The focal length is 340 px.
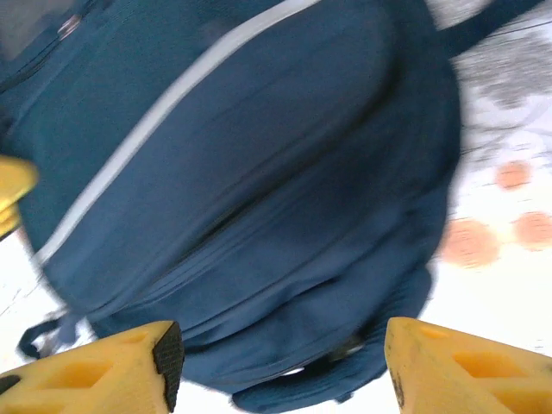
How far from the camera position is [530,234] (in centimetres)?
22.0

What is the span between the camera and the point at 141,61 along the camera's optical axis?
0.641ft

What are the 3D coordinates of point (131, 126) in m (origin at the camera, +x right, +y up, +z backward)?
(-0.080, 0.044, -0.181)

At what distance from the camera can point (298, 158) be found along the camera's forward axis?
164 mm

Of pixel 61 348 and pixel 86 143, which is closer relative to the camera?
pixel 86 143

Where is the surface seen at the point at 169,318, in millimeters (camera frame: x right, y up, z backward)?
(-62, -63, -189)

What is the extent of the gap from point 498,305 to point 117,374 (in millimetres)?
238

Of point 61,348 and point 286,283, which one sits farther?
point 61,348

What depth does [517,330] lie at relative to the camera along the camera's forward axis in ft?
0.71

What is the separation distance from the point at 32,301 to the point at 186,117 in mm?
301

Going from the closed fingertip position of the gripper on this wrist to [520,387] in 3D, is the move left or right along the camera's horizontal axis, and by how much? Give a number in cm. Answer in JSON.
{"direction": "right", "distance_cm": 4.1}

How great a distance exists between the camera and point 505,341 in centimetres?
21.7

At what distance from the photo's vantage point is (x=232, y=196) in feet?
0.55

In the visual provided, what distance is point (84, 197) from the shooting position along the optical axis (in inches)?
7.10

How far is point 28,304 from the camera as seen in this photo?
1.101 ft

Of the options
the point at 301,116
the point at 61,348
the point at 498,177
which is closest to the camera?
the point at 301,116

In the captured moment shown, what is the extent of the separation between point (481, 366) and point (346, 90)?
0.13 meters

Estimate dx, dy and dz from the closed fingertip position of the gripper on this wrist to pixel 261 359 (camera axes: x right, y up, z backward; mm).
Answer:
(-11, -52, -100)

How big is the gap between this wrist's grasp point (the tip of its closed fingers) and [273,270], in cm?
8.7

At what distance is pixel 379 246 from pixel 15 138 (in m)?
0.25

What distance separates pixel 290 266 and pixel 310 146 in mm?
64

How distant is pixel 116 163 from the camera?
17.6cm

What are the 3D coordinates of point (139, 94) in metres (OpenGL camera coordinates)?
(-0.079, 0.064, -0.189)

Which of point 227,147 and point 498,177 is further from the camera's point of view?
point 498,177

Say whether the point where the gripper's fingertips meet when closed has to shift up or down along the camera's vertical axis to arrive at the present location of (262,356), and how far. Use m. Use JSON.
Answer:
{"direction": "down", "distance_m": 0.051}

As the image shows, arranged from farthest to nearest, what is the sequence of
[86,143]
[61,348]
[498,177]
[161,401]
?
[61,348]
[498,177]
[86,143]
[161,401]

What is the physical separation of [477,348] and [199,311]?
14.5cm
